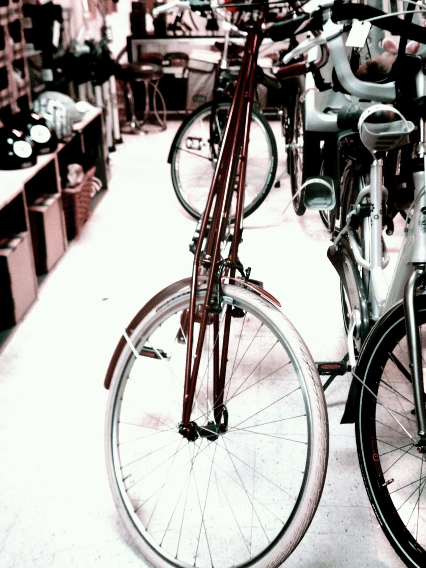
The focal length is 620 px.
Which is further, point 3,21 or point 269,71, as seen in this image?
point 269,71

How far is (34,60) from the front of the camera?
346cm

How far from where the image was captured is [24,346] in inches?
95.8

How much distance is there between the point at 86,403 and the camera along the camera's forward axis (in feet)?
6.93

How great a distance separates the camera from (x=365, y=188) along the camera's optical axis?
166cm

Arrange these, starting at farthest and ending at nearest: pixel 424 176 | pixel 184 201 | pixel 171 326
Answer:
pixel 184 201
pixel 171 326
pixel 424 176

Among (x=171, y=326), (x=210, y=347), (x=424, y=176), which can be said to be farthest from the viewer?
(x=171, y=326)

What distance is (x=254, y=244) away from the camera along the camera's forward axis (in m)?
3.27

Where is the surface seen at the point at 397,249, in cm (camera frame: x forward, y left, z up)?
(321, -97, 18)

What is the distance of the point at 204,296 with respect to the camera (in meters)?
1.41

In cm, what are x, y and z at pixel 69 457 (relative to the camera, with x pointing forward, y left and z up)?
(186, 43, -52)

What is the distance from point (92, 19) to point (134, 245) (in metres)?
2.26

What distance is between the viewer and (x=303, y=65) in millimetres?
1622

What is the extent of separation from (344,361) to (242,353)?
0.57 metres

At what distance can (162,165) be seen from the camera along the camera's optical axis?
461cm

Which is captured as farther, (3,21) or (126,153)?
(126,153)

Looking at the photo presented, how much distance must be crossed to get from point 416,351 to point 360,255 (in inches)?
20.6

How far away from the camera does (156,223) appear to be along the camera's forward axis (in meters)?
3.61

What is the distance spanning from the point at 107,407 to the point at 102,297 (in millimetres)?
1339

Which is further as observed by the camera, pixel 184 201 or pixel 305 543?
pixel 184 201

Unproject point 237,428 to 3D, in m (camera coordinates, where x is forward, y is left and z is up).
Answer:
(1.56, -0.06, -0.37)

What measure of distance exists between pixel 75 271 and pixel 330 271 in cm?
126

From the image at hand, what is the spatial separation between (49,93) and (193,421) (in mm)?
2409
